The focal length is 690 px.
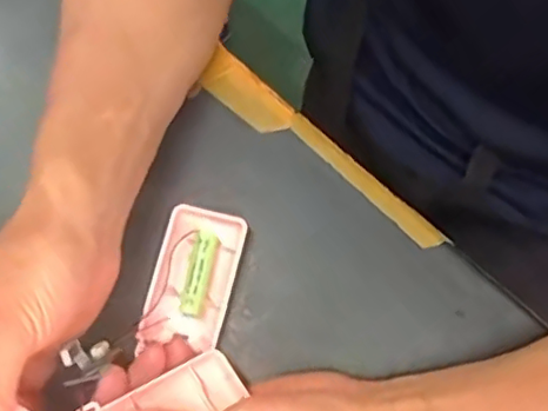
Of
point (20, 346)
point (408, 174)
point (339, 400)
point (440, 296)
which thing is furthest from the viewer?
point (408, 174)

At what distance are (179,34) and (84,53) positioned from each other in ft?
0.191

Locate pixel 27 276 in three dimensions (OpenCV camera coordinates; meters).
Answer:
(-0.106, 0.031, 0.303)

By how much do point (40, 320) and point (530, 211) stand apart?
1.140 ft

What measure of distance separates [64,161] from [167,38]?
0.326 feet

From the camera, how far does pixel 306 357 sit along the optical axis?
400 millimetres

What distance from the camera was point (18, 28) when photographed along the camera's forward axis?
461 mm

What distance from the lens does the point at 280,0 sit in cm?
116.1

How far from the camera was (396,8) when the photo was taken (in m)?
0.457

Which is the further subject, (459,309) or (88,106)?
(459,309)

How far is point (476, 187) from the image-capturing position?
0.483m

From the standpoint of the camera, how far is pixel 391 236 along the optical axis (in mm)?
419

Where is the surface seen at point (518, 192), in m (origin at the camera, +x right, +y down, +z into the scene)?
(0.176, -0.009, 0.485)

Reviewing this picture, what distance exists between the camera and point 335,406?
12.77 inches

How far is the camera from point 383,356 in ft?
1.325

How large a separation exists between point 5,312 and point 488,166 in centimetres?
32.8

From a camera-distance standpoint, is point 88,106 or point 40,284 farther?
point 88,106

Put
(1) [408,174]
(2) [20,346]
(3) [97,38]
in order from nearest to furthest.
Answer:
(2) [20,346] < (3) [97,38] < (1) [408,174]

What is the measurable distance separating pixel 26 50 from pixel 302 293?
23.8cm

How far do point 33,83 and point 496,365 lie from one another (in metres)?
0.330

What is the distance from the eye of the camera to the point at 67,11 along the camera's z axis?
1.251 feet

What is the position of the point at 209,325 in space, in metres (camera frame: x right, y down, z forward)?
(-0.037, 0.070, 0.403)

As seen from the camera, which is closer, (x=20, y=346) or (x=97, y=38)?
(x=20, y=346)
